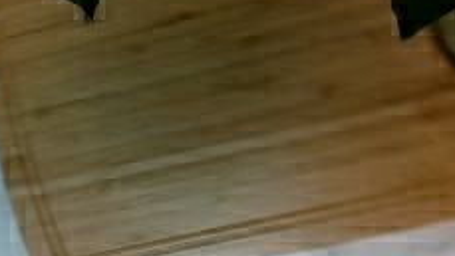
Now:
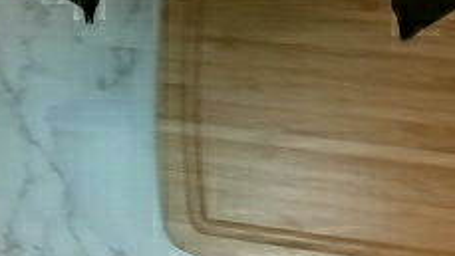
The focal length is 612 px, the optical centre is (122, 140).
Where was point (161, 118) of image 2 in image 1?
[10, 188]
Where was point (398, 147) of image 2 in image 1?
[199, 150]
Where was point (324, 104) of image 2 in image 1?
[133, 134]
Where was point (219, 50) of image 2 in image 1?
[39, 119]
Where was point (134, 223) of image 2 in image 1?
out of view
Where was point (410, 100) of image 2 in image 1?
[195, 110]
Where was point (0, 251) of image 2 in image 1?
out of view
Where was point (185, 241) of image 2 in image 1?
out of view
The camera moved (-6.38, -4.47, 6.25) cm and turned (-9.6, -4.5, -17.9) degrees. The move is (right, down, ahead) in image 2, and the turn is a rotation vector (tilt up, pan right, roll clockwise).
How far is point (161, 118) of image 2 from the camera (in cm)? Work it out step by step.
Match in image 1: (10, 188)
Lens distortion: small
Corrected for the turn = (10, 188) rotated by (9.6, 4.5, 17.9) degrees = (65, 58)
Disparity in x = 65 - 161 = -96 px
Pixels from centre = 65 - 122 = -57 px
Depth = (focal length * move right - pixels from centre * move ahead) / disparity = (612 * (-6.38) - (-57) * 6.25) / (-96) = (-3904.56 - (-356.25)) / (-96) = -3548.31 / (-96) = 37.0 cm
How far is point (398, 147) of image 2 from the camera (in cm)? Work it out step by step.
Match in image 1: (199, 150)
Lens distortion: small
Corrected for the turn = (199, 150) rotated by (9.6, 4.5, 17.9) degrees = (258, 79)
Disparity in x = 258 - 398 = -140 px
Pixels from centre = 258 - 122 = 136 px
Depth = (focal length * move right - pixels from centre * move ahead) / disparity = (612 * (-6.38) - 136 * 6.25) / (-140) = (-3904.56 - 850) / (-140) = -4754.56 / (-140) = 34.0 cm
